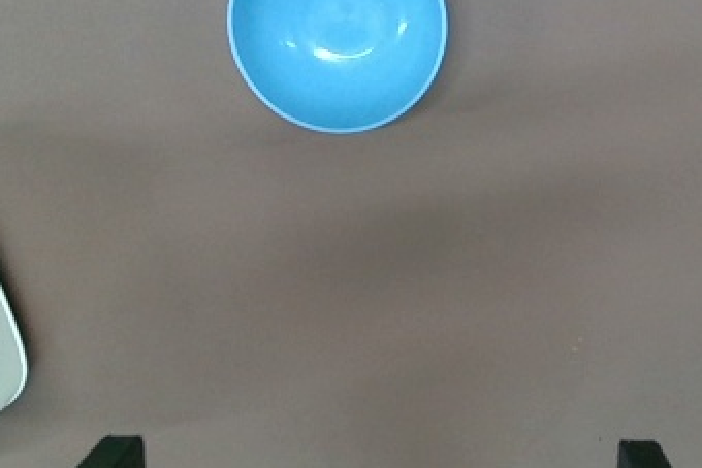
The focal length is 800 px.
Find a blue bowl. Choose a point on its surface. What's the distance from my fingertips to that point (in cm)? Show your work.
Where the fingertips would meet: at (385, 457), depth ≈ 16.4 cm
Blue bowl: at (335, 7), depth ≈ 52.2 cm
Ahead = object depth − fingertip depth = 52.2 − 16.4 = 35.8 cm
Right of the fingertips ≈ -5.5 cm
Down from the fingertips ≈ -15.9 cm
Distance = √(ahead² + right² + down²) = √(35.8² + (-5.5)² + (-15.9)²) = 39.6 cm
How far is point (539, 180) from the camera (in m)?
0.572
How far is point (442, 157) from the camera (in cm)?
56.7
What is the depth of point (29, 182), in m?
0.568
